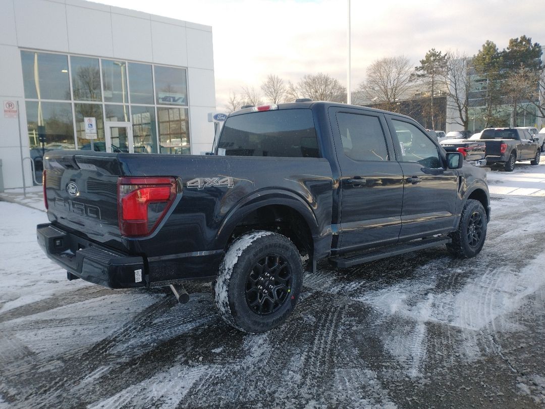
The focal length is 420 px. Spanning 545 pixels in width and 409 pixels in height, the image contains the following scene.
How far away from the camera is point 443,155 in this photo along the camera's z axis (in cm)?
520

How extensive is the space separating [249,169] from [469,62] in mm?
55338

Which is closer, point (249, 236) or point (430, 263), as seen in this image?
point (249, 236)

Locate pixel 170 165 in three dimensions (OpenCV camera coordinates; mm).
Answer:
(-686, -259, 2852)

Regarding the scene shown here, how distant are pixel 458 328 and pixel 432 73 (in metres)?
53.0

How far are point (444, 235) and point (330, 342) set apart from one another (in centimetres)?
290

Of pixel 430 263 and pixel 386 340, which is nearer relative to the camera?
pixel 386 340

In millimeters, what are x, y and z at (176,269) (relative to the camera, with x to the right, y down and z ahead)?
(-675, 458, 2998)

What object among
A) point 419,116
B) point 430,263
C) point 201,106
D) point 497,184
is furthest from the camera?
point 419,116

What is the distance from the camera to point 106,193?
9.71 feet

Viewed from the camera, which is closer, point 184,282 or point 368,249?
point 184,282

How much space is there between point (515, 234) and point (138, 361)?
6.51m

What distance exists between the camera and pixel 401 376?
2.80 metres

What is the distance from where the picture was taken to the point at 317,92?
174 ft

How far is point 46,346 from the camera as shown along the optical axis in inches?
129

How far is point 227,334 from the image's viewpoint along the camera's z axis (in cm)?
348

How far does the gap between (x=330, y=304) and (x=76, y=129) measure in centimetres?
1416

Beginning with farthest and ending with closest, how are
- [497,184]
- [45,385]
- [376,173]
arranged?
[497,184] > [376,173] > [45,385]

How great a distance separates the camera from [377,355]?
309 cm

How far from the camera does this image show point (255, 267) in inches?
133

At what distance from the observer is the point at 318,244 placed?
12.5 feet

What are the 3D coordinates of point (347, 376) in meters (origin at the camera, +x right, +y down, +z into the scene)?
(0.50, 1.14, 2.81)

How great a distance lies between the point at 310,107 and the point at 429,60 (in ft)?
180
